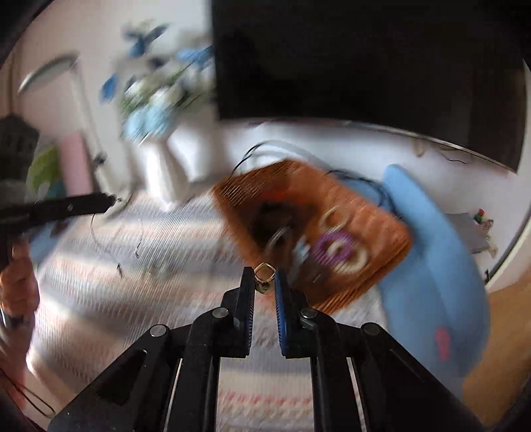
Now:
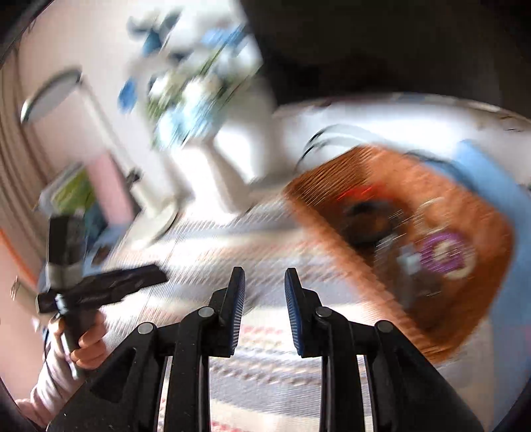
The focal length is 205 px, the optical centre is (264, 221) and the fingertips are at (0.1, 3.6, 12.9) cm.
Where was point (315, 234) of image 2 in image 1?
[229, 227]
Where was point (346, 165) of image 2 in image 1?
[269, 174]
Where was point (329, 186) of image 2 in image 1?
[251, 189]
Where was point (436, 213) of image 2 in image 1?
[337, 218]
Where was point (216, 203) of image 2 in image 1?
[162, 192]
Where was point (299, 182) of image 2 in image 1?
[225, 184]
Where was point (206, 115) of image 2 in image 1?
[165, 118]
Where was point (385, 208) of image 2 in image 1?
[296, 211]
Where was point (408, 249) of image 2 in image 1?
[303, 243]
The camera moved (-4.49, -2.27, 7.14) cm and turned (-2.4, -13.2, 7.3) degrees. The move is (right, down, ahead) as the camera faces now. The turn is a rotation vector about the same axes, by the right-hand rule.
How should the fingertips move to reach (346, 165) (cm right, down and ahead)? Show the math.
Same point in image 1: (269, 174)
Lens distortion: too large to triangulate
Depth by eye ≈ 30.3 cm
Right of the camera ≈ 13.2 cm
Down from the camera ≈ -8.9 cm
Offset = (right, down, depth) − fingertips = (13.2, -8.9, 30.3) − (0.1, 3.6, 12.9) = (13.1, -12.5, 17.4) cm
If I closed now, would that point be between the fingertips? no
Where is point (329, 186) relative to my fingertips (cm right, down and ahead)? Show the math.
Same point in image 1: (251, 189)
Lens distortion: too large to triangulate
Depth by eye ≈ 30.3 cm
Right of the camera ≈ 10.1 cm
Down from the camera ≈ -5.5 cm
Offset = (right, down, depth) − fingertips = (10.1, -5.5, 30.3) − (0.1, 3.6, 12.9) = (10.0, -9.1, 17.4) cm
If I closed now, would that point be between the fingertips? no
